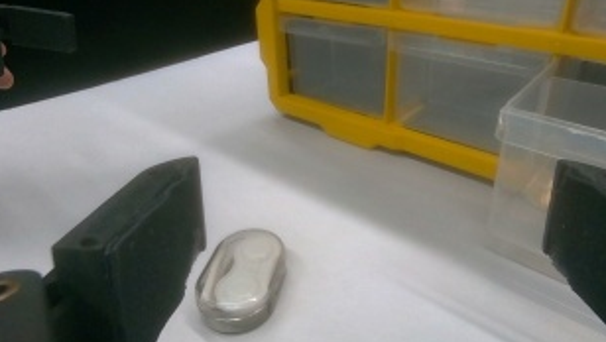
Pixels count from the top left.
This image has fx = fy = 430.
In the comparison between the surface at (486,118) and the surface at (83,166), the closer to the camera is the surface at (486,118).
A straight line from the surface at (453,46) to the surface at (119,160) would be twenty-nine centimetres long.
The surface at (486,118) and the surface at (453,227) sit about nine centimetres from each other.
Measured from the camera, the surface at (307,138) is forty centimetres away.
From the lens, the surface at (119,160) is about thirty-eight centimetres away.
Straight-line distance, the surface at (307,138) to the surface at (445,101): thirteen centimetres.
From the viewpoint of this photo, the surface at (445,101) is thirty-three centimetres away.
